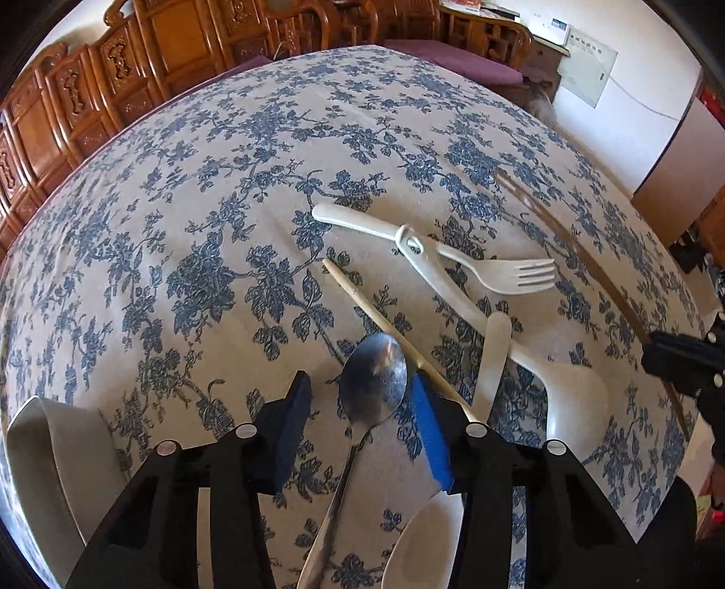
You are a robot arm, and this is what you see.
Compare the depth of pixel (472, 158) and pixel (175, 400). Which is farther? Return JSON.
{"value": "pixel (472, 158)"}
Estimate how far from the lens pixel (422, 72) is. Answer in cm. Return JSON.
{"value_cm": 30.8}
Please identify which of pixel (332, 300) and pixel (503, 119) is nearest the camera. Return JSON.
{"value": "pixel (332, 300)"}
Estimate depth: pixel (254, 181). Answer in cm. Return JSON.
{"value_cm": 18.9}
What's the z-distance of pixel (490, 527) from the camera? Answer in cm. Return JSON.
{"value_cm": 4.0}
